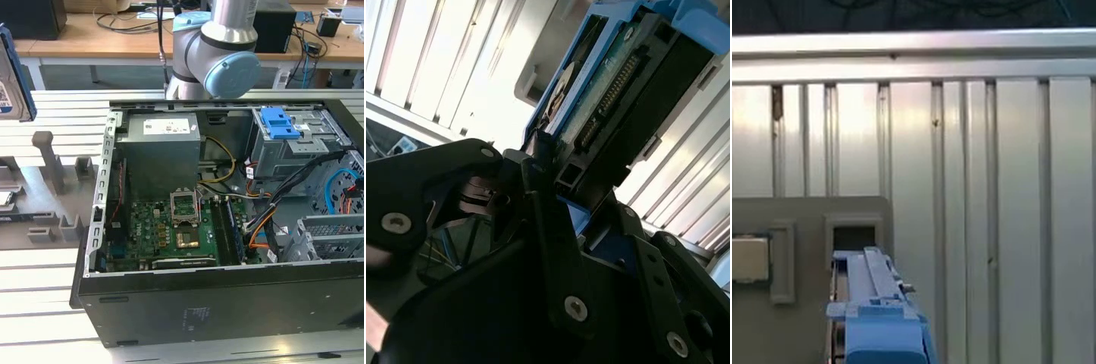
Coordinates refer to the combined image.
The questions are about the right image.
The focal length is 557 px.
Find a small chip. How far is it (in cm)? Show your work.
Position in the image: (745, 258)
Opposite edges: (745, 235), (745, 283)
Apparent size = 283 - 235 = 48 px
Real size ≈ 3.4 cm
Depth = focal length * real size / apparent size = 557 * 3.4 / 48 = 39.5 cm
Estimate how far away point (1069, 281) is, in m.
0.415
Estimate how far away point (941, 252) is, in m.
0.419
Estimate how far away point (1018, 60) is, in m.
0.414
